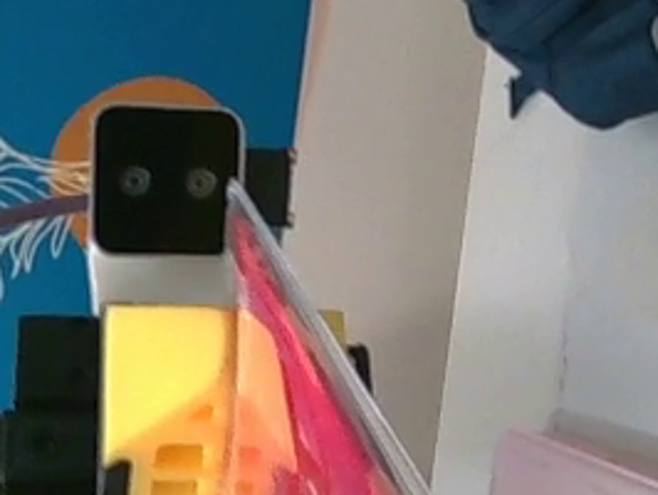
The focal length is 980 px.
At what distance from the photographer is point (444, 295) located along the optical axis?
810mm

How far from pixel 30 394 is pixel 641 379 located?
316mm

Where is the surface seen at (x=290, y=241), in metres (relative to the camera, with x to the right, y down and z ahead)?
(-0.032, -0.004, 0.791)

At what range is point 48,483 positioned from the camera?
23.4 centimetres

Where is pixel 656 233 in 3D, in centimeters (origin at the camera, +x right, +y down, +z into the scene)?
(15.5, -0.6, 47.2)

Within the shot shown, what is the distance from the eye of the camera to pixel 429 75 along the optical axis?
0.82 meters

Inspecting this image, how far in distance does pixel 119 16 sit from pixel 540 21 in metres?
0.42

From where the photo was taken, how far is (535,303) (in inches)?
23.59

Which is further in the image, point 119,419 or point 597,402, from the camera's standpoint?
point 597,402

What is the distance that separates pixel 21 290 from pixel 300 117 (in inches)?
10.31

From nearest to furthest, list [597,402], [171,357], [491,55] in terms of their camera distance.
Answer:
1. [171,357]
2. [597,402]
3. [491,55]

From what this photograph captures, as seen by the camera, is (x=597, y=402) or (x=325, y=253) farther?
(x=325, y=253)

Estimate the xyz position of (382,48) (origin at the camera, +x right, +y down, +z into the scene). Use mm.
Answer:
(42, -161, 810)

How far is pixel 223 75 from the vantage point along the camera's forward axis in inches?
30.93

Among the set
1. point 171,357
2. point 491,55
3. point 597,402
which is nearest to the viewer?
point 171,357

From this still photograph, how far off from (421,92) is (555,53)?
13.13 inches

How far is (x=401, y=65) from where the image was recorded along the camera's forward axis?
2.664 ft

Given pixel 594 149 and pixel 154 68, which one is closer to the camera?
pixel 594 149

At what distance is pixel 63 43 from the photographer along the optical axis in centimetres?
76.4

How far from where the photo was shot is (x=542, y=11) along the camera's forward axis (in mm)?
450

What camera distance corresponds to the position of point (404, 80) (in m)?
0.81

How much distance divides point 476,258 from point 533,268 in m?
0.10

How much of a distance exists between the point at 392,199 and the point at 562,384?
0.973 ft
